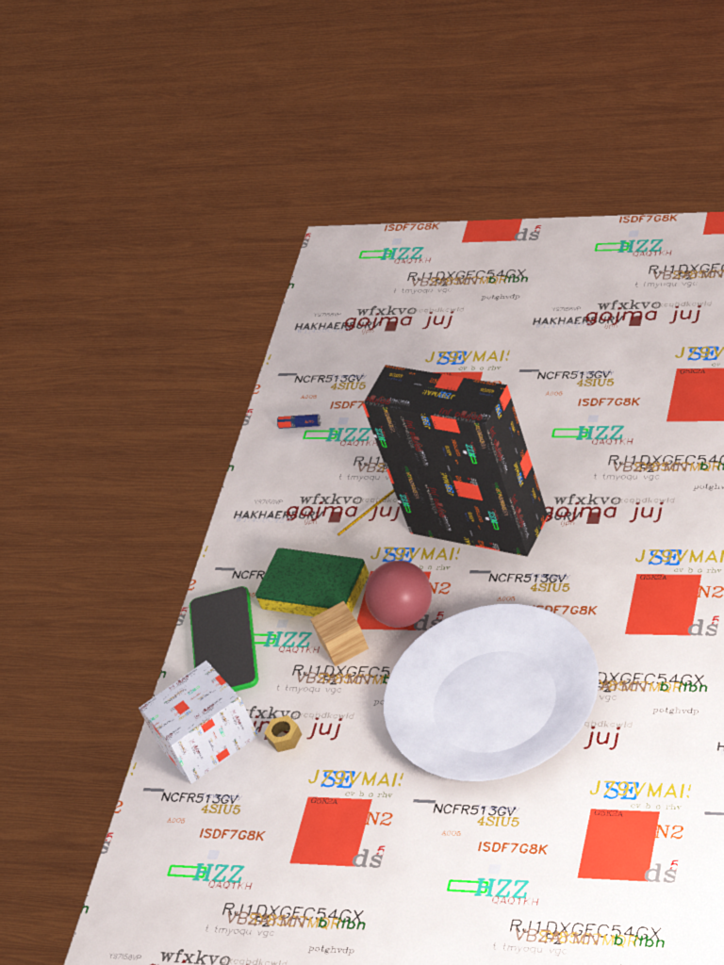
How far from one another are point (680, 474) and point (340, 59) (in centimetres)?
194.2

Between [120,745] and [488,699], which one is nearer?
[488,699]

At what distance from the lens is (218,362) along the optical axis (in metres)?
4.147

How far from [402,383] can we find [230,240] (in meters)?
1.654

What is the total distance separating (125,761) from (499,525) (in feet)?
3.411

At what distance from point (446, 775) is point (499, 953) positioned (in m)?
0.208

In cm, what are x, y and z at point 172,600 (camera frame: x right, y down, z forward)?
(-27.9, 17.5, 382.7)

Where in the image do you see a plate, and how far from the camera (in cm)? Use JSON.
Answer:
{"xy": [491, 692], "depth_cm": 269.8}

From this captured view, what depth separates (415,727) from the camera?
8.803 ft

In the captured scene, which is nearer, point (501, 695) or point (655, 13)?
point (501, 695)

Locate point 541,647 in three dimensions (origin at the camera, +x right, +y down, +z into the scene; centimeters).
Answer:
(18.8, 17.3, 271.4)

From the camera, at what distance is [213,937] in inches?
101.86

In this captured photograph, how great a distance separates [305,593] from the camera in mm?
2826

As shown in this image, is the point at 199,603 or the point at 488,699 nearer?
the point at 488,699

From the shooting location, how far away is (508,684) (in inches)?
106.26

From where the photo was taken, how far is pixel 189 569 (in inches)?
152.01

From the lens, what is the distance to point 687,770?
2575mm

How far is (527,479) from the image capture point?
2.779 m
